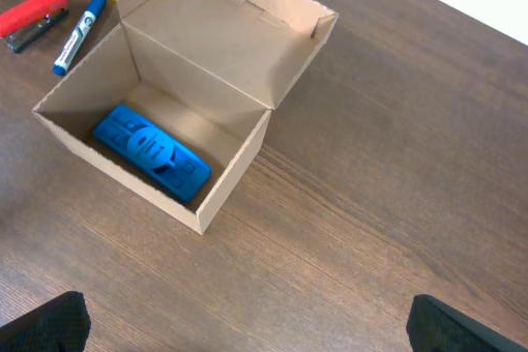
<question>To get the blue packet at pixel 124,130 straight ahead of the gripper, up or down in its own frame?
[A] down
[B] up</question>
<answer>A</answer>
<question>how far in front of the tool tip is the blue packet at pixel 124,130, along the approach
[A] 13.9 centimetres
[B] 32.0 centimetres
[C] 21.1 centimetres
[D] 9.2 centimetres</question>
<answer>B</answer>
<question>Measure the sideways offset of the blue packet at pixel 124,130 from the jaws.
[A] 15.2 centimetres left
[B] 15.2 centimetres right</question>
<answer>A</answer>
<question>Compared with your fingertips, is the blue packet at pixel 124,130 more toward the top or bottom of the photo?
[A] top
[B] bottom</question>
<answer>A</answer>
